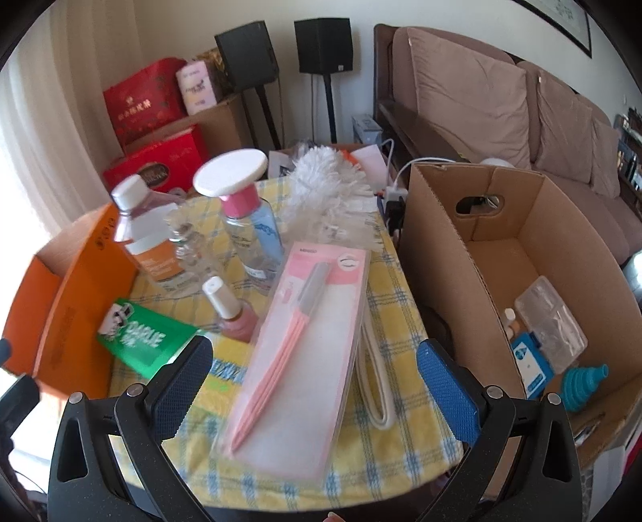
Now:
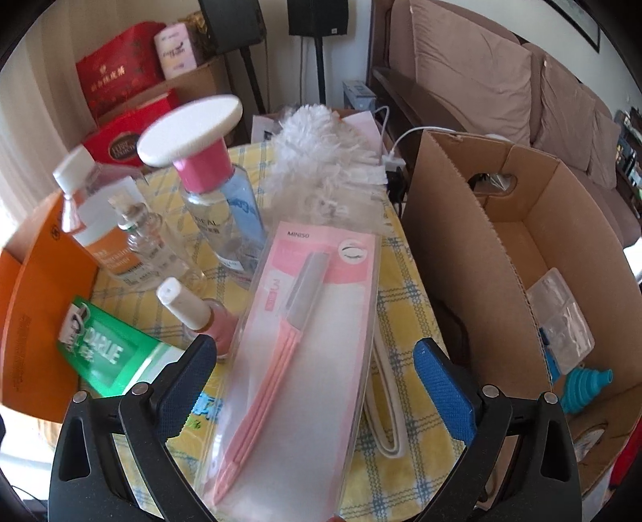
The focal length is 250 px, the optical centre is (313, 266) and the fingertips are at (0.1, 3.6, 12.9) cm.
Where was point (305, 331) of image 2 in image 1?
[310, 318]
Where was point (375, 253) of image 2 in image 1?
[365, 262]
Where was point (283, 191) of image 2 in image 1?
[296, 219]
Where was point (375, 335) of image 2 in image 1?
[367, 328]
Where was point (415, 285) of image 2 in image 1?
[403, 291]
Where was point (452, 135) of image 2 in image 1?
[436, 166]
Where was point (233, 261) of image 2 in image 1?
[258, 270]
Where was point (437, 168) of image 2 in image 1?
[421, 195]
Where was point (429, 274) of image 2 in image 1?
[420, 285]
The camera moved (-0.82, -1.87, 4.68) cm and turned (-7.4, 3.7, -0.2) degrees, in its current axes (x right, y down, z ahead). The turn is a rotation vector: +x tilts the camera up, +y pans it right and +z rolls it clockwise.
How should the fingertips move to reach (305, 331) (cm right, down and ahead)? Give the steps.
In image 1: (310, 318)
Lens distortion: small
Without the rotation = (310, 318) rotated by (7.4, -3.7, 0.2) degrees = (294, 285)
Shift in y = 285 - 331 = -46 px
Pixels from centre = 285 - 266 = 19 px
Depth = (focal length × move down - pixels from centre × move ahead) / shift = (250 × (-1.87) - 19 × 4.68) / (-46) = (-467.5 - 88.92) / (-46) = -556.42 / (-46) = 12.1 cm
Right of the camera = (x - centre x) × depth / focal length = (305 - 313) × 12.1 / 250 = -0.4 cm
Down from the camera = (y - centre y) × depth / focal length = (331 - 266) × 12.1 / 250 = 3.1 cm
Offset = (right, down, depth) - fingertips = (-0.4, 3.1, 12.1) - (0.1, 3.6, 12.9) = (-0.5, -0.5, -0.8) cm
Between the fingers? yes
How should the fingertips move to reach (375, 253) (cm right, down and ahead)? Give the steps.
In image 1: (365, 262)
Lens distortion: small
Without the rotation = (365, 262) rotated by (7.4, -3.7, 0.2) degrees = (349, 230)
Shift in x = 349 - 375 = -26 px
Pixels from centre = 349 - 313 = 36 px
Depth = (focal length × move right - pixels from centre × move ahead) / shift = (250 × (-0.82) - 36 × 4.68) / (-26) = (-205 - 168.48) / (-26) = -373.48 / (-26) = 14.4 cm
Right of the camera = (x - centre x) × depth / focal length = (375 - 313) × 14.4 / 250 = 3.6 cm
Down from the camera = (y - centre y) × depth / focal length = (253 - 266) × 14.4 / 250 = -0.7 cm
Offset = (right, down, depth) - fingertips = (3.6, -0.7, 14.4) - (0.1, 3.6, 12.9) = (3.5, -4.3, 1.5) cm
Between the fingers? no
